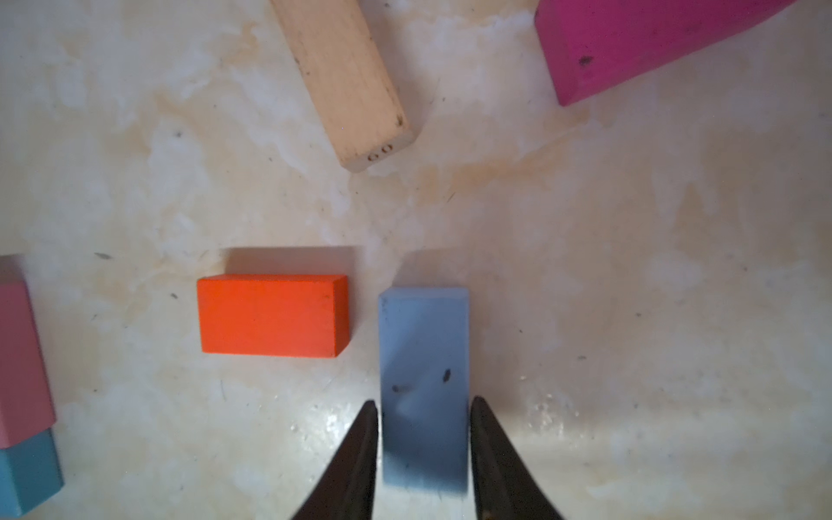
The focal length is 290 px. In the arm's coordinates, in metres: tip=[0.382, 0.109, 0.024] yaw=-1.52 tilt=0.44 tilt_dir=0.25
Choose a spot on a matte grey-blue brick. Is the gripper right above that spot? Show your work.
Matte grey-blue brick: pixel (424, 341)
Going straight down, the gripper lands at: (420, 421)
Offset right in the picture: about 0.001 m
Offset up in the picture: about 0.026 m
Picture right, in the arm's axes = (cos(yaw), sin(yaw)) = (cos(-1.52), sin(-1.52)) = (0.051, -0.999)
Picture up, in the arm's axes = (-sin(yaw), cos(yaw)) = (0.999, 0.051)
Move = offset right * picture right + offset up * picture up = 0.001 * (0.051, -0.999) + 0.026 * (0.999, 0.051) = (0.026, 0.000) m
New position = tip + move = (0.382, 0.109) + (0.026, 0.000) = (0.408, 0.109) m
Length of the move = sqrt(0.026^2 + 0.000^2) = 0.026 m
Lined up (within 0.02 m)? 0.026 >= 0.02, so no
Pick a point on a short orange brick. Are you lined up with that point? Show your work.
Short orange brick: pixel (272, 315)
Going straight down, the gripper lands at: (420, 421)
Offset right in the picture: about -0.051 m
Offset up in the picture: about 0.031 m
Picture right, in the arm's axes = (cos(yaw), sin(yaw)) = (cos(-1.52), sin(-1.52)) = (0.051, -0.999)
Picture up, in the arm's axes = (-sin(yaw), cos(yaw)) = (0.999, 0.051)
Move = offset right * picture right + offset up * picture up = -0.051 * (0.051, -0.999) + 0.031 * (0.999, 0.051) = (0.028, 0.053) m
New position = tip + move = (0.382, 0.109) + (0.028, 0.053) = (0.410, 0.162) m
Length of the move = sqrt(0.028^2 + 0.053^2) = 0.060 m
Lined up (within 0.02 m)? 0.060 >= 0.02, so no
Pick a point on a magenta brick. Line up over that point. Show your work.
Magenta brick: pixel (629, 45)
Going straight down, the gripper lands at: (420, 421)
Offset right in the picture: about 0.057 m
Offset up in the picture: about 0.105 m
Picture right, in the arm's axes = (cos(yaw), sin(yaw)) = (cos(-1.52), sin(-1.52)) = (0.051, -0.999)
Picture up, in the arm's axes = (-sin(yaw), cos(yaw)) = (0.999, 0.051)
Move = offset right * picture right + offset up * picture up = 0.057 * (0.051, -0.999) + 0.105 * (0.999, 0.051) = (0.108, -0.052) m
New position = tip + move = (0.382, 0.109) + (0.108, -0.052) = (0.490, 0.057) m
Length of the move = sqrt(0.108^2 + (-0.052)^2) = 0.120 m
Lined up to begin with (within 0.02 m)? 0.120 >= 0.02, so no
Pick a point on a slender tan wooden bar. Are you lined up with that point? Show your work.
Slender tan wooden bar: pixel (347, 81)
Going straight down, the gripper lands at: (420, 421)
Offset right in the picture: about -0.023 m
Offset up in the picture: about 0.099 m
Picture right, in the arm's axes = (cos(yaw), sin(yaw)) = (cos(-1.52), sin(-1.52)) = (0.051, -0.999)
Picture up, in the arm's axes = (-sin(yaw), cos(yaw)) = (0.999, 0.051)
Move = offset right * picture right + offset up * picture up = -0.023 * (0.051, -0.999) + 0.099 * (0.999, 0.051) = (0.098, 0.028) m
New position = tip + move = (0.382, 0.109) + (0.098, 0.028) = (0.480, 0.137) m
Length of the move = sqrt(0.098^2 + 0.028^2) = 0.102 m
Lined up (within 0.02 m)? 0.102 >= 0.02, so no
